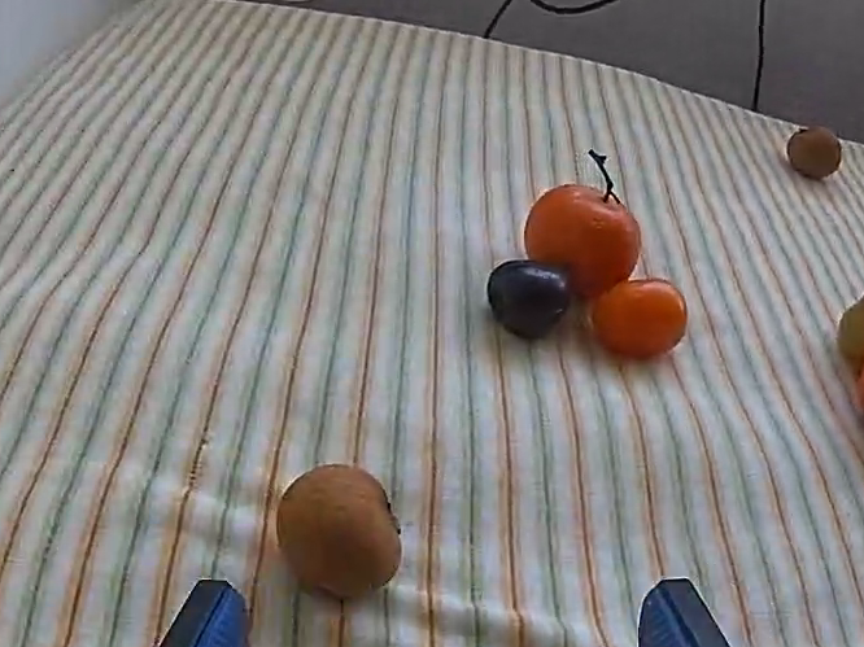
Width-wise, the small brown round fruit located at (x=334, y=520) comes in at 2.3 centimeters.
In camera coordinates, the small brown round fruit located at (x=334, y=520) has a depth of 15.0 centimeters.
